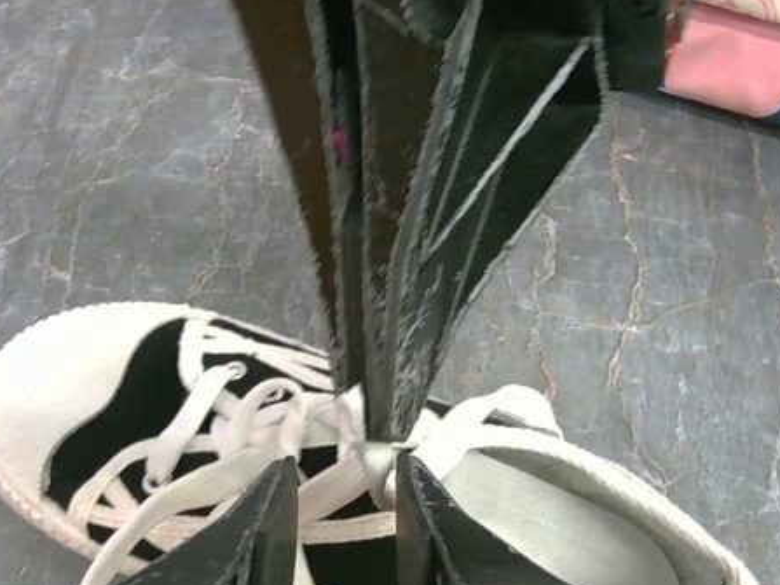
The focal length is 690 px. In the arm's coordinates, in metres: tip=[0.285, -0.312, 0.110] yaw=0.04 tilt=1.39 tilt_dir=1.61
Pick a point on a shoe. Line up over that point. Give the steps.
Shoe: pixel (124, 419)
Where the gripper would land: (346, 485)
Offset right in the picture ≈ -0.068 m
Offset up in the picture ≈ 0.040 m
Picture right, in the arm's axes = (cos(yaw), sin(yaw)) = (cos(0.04), sin(0.04)) = (0.999, 0.040)
Picture up, in the arm's axes = (-sin(yaw), cos(yaw)) = (-0.040, 0.999)
Move = offset right * picture right + offset up * picture up = -0.068 * (0.999, 0.040) + 0.040 * (-0.040, 0.999) = (-0.070, 0.037) m
Target = tip + move = (0.285, -0.312) + (-0.070, 0.037) = (0.215, -0.275) m
Distance to move = sqrt((-0.070)^2 + 0.037^2) = 0.079 m
Lined up to begin with (within 0.02 m)? 0.079 >= 0.02, so no
